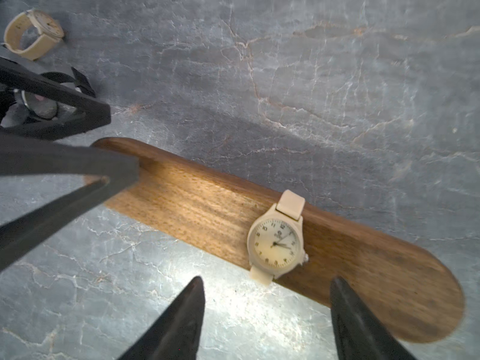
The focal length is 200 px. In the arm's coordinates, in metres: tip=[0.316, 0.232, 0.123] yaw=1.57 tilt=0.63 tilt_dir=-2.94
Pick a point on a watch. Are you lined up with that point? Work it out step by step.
Watch: pixel (275, 242)
Going straight down, the gripper lands at: (271, 276)
Offset right in the picture ~ 0.002 m
Offset up in the picture ~ 0.018 m
Picture right, in the arm's axes = (cos(yaw), sin(yaw)) = (cos(1.57), sin(1.57)) = (0.001, 1.000)
Picture up, in the arm's axes = (-sin(yaw), cos(yaw)) = (-1.000, 0.001)
Move = offset right * picture right + offset up * picture up = 0.002 * (0.001, 1.000) + 0.018 * (-1.000, 0.001) = (-0.018, 0.002) m
New position = tip + move = (0.316, 0.232) + (-0.018, 0.002) = (0.298, 0.234) m
Distance to move = sqrt((-0.018)**2 + 0.002**2) = 0.018 m
Lined up (within 0.02 m)? 0.018 < 0.02, so yes
